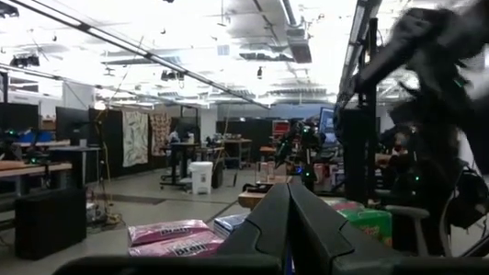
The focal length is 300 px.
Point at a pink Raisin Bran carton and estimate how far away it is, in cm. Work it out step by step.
Pixel: (164, 231)
Opposite edges: (129, 236), (207, 227)
Span in pixels = sqrt((207 - 129)**2 + (236 - 227)**2) = 79 px
Physical span ~ 6.6 cm
Depth = focal length * physical span / span in pixels = 300 * 6.6 / 79 = 25.1 cm
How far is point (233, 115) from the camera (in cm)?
593.7
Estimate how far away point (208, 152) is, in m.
5.83
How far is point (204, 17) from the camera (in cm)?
442.4
